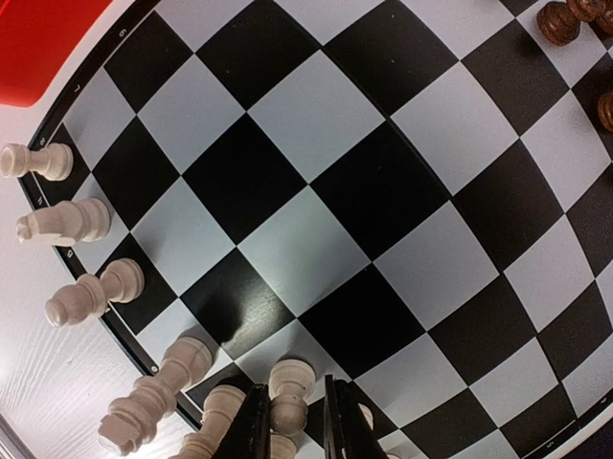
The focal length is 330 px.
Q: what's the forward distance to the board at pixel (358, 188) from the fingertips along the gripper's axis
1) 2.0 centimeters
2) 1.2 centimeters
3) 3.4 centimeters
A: 3) 3.4 centimeters
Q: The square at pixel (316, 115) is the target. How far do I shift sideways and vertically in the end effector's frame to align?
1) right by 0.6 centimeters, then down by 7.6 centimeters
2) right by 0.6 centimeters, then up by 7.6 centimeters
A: 2) right by 0.6 centimeters, then up by 7.6 centimeters
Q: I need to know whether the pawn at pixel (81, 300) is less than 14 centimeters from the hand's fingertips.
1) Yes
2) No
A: 1) Yes
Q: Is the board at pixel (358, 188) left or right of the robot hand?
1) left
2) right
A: 2) right
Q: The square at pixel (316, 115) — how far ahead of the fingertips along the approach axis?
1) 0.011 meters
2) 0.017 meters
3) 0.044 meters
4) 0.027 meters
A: 3) 0.044 meters
